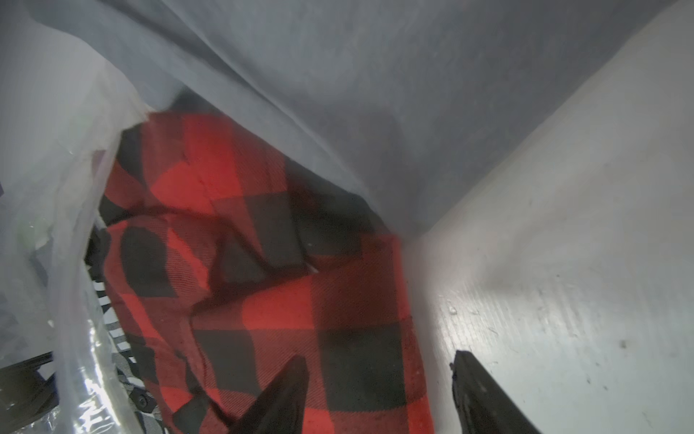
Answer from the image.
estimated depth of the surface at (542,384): 10.8 cm
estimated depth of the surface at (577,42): 7.8 cm
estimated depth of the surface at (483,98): 8.8 cm
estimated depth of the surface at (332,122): 9.4 cm
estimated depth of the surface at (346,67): 8.7 cm
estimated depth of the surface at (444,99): 8.8 cm
